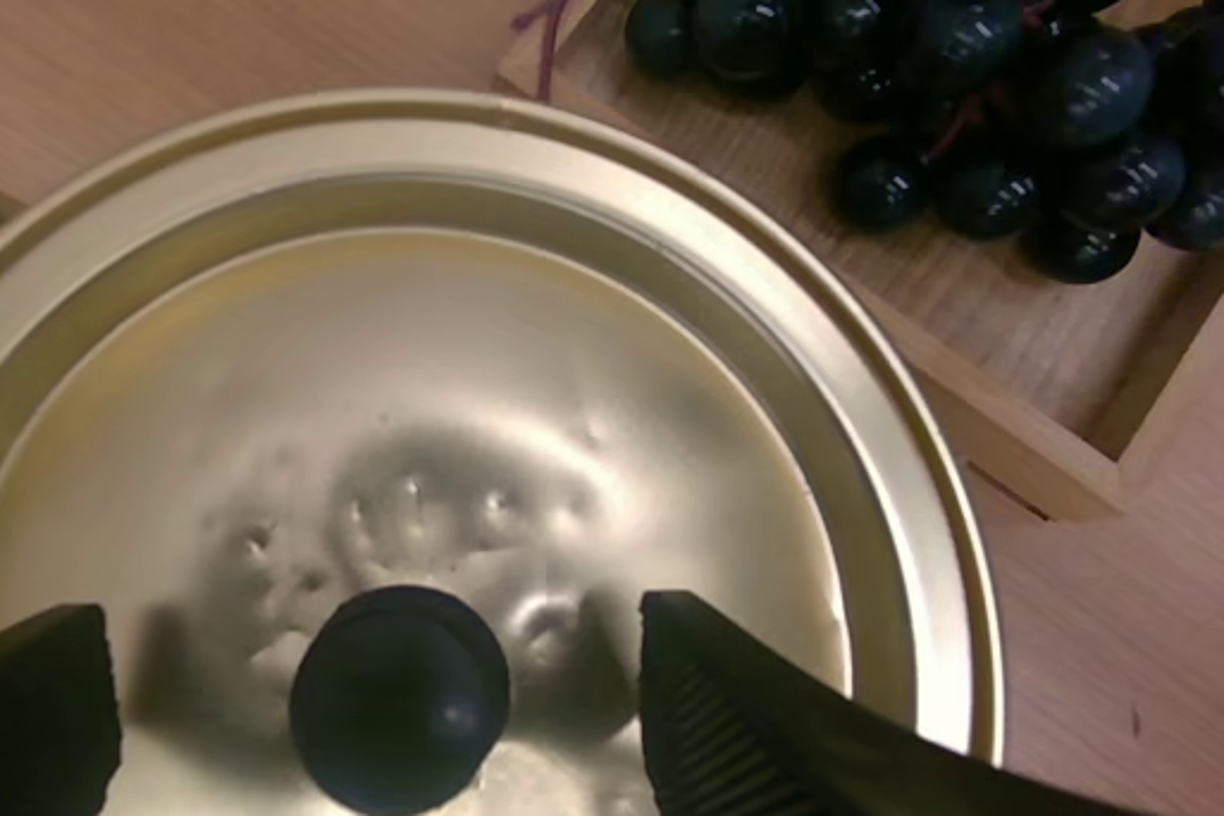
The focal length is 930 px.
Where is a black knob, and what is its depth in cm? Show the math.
Pixel: (404, 688)
Opposite edges: (311, 644), (484, 756)
Size in the image = √((484 - 311)² + (756 - 644)²) = 206 px
Real size ≈ 2.3 cm
Distance = focal length × real size / size in the image = 930 × 2.3 / 206 = 10.4 cm
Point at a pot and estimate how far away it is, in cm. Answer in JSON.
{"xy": [330, 347], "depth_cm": 13.6}
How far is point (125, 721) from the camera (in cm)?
12.7
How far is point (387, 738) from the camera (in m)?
0.101
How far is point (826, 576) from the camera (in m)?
0.137
